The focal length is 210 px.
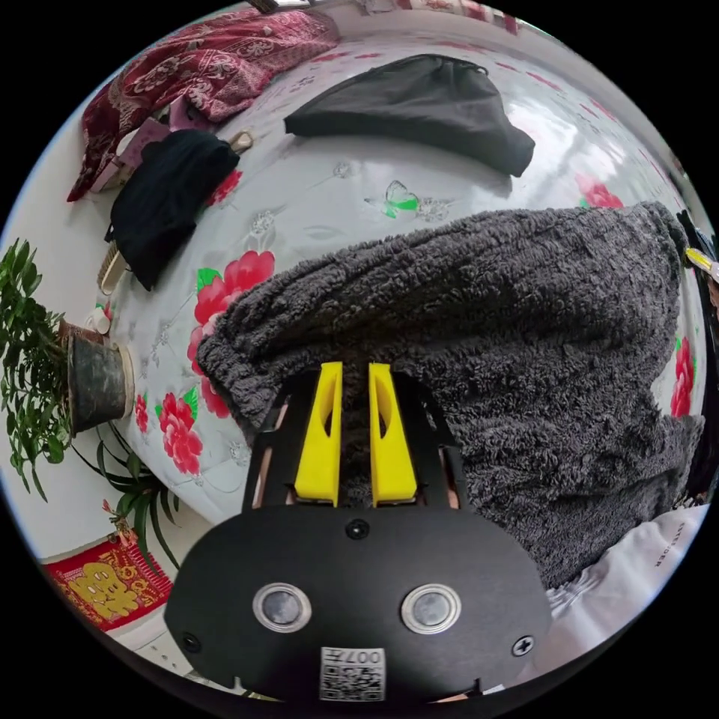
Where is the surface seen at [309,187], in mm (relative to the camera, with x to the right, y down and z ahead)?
(-63, -207, 191)

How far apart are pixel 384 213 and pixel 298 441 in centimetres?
20.8

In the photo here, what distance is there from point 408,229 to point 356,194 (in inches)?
2.90

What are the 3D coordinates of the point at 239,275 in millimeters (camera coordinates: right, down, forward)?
(-145, -104, 210)

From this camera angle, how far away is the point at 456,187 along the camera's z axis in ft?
0.524

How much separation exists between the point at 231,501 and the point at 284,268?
30.8 cm

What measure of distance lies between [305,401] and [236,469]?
21.9 cm

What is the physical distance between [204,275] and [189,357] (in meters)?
0.115

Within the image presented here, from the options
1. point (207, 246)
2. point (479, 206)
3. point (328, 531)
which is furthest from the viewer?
point (207, 246)

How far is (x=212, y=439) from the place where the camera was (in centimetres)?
22.8

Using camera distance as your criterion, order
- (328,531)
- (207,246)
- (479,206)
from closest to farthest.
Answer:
(328,531) < (479,206) < (207,246)

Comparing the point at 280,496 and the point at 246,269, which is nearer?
the point at 280,496

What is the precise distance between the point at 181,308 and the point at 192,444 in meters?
0.201

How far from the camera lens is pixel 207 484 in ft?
0.765

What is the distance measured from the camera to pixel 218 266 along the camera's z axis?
218 millimetres

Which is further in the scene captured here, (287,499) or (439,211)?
(439,211)

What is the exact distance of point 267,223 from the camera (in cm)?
20.2

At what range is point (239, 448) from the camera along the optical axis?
0.715ft

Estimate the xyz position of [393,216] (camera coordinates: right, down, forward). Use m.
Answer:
(0.029, -0.143, 0.173)

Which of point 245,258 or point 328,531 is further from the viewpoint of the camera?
point 245,258

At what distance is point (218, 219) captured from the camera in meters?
0.221

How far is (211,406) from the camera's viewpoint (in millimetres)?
226

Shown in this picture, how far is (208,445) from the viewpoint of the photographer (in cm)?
23.0
